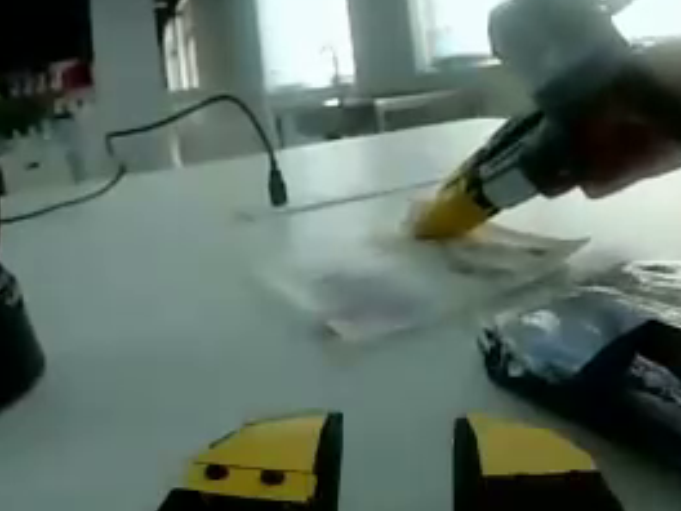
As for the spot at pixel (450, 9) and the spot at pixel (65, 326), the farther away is the spot at pixel (450, 9).
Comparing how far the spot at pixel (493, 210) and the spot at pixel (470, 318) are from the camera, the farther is the spot at pixel (493, 210).
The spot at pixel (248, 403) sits 233 millimetres from the camera.
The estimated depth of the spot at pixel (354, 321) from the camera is 304 millimetres.
